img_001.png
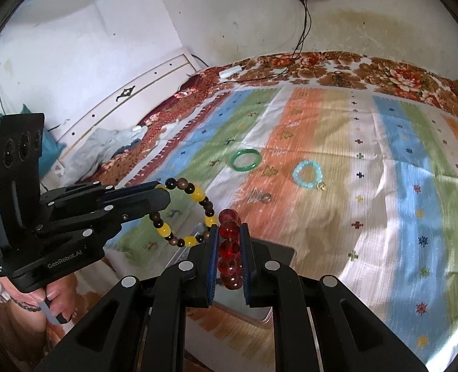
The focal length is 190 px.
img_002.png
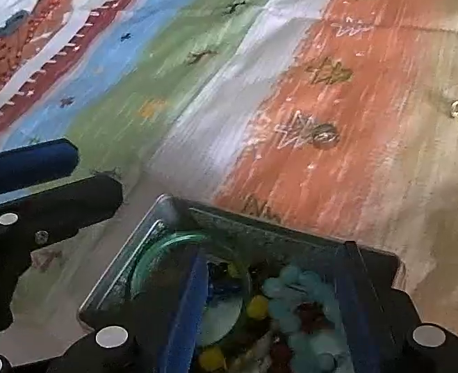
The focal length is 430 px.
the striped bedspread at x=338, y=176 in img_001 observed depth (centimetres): 31.3
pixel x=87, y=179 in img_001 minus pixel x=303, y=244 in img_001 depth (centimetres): 35.6
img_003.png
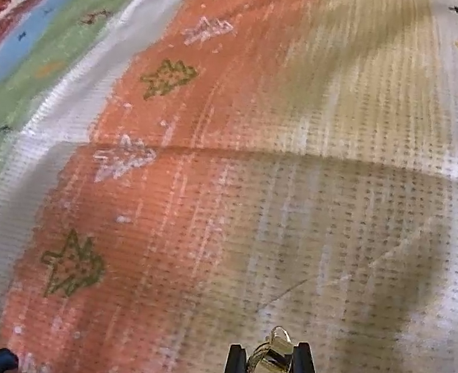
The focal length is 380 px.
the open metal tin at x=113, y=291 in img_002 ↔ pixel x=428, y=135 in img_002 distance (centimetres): 23.5
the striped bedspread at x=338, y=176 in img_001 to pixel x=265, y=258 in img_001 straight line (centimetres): 30.2
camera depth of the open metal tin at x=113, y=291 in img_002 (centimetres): 22.2
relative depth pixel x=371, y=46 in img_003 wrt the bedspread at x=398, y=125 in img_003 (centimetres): 4.3
